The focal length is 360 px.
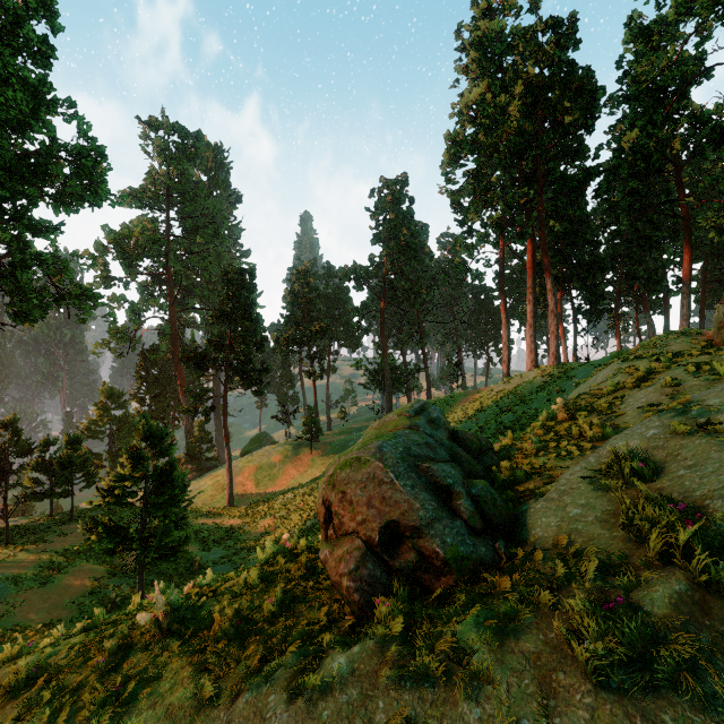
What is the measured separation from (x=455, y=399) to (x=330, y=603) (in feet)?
109

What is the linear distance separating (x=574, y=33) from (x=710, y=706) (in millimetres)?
43276

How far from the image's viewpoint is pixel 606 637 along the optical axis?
10.4 ft

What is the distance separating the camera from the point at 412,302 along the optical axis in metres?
52.9

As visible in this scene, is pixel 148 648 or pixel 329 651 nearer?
pixel 329 651

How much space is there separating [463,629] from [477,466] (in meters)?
4.10

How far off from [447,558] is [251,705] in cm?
283

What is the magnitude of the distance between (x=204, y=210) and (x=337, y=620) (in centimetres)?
7049

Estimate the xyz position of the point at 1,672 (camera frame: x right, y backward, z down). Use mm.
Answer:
(-6248, -6277, 5385)

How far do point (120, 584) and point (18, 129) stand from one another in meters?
28.3

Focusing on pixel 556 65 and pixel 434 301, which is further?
pixel 434 301

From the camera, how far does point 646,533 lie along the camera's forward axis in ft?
13.5

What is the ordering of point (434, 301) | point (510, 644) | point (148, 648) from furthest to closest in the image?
1. point (434, 301)
2. point (148, 648)
3. point (510, 644)

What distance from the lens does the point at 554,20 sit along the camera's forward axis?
3102cm

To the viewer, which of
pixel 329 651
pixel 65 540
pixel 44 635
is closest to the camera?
pixel 329 651

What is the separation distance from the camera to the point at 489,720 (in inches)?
124

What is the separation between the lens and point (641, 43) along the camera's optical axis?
2052 centimetres

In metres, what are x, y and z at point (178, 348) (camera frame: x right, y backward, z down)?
(-28.87, -56.84, -2.04)

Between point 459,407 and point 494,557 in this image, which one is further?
point 459,407

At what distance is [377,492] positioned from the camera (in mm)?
5652

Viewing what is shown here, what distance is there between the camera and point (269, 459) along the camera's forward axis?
43500 mm

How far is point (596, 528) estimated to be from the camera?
15.9ft

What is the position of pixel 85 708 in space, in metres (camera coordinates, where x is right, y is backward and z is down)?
(-3.63, -4.75, 4.55)
